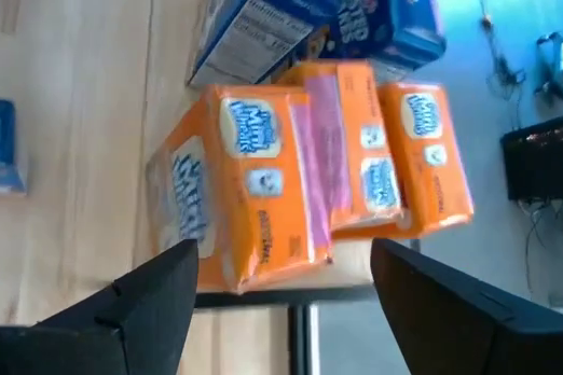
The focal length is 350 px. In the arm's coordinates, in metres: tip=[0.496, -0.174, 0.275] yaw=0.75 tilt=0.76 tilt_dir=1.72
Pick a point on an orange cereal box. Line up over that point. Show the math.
Orange cereal box: pixel (358, 179)
Going straight down, the gripper lands at: (273, 254)
Error right in the picture ~ 0.039 m
Error up in the picture ~ 0.031 m
Picture right, in the arm's axes = (cos(yaw), sin(yaw)) = (cos(0.75), sin(0.75)) = (0.732, 0.682)
Picture up, in the arm's axes = (-sin(yaw), cos(yaw)) = (-0.682, 0.732)
Move = error right * picture right + error up * picture up = 0.039 * (0.732, 0.682) + 0.031 * (-0.682, 0.732) = (0.007, 0.049) m
Goal = tip + move = (0.496, -0.174) + (0.007, 0.049) = (0.503, -0.125) m
Length of the move = sqrt(0.007**2 + 0.049**2) = 0.049 m
Lined up before moving (within 0.02 m)? 0.049 >= 0.02, so no
